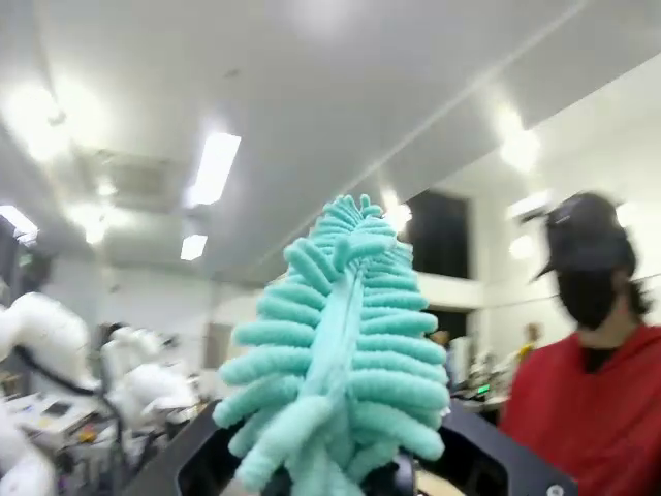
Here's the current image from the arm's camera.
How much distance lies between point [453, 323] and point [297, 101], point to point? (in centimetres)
627.5
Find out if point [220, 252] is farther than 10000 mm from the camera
No
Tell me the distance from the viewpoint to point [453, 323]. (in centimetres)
711.9
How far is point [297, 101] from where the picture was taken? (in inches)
72.4
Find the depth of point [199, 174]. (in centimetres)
262.9
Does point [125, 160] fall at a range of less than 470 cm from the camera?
Yes
